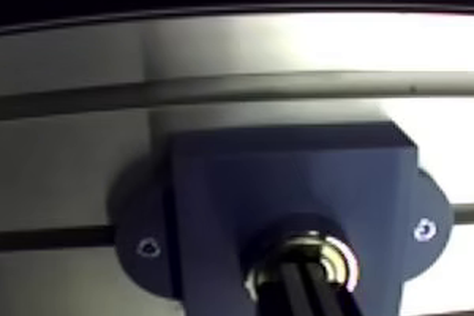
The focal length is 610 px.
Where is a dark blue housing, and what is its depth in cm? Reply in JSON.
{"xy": [221, 195], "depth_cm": 17.9}
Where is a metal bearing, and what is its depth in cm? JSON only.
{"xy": [305, 253], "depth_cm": 17.9}
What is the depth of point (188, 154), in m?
0.177
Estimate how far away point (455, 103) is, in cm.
19.1
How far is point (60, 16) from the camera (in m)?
0.179
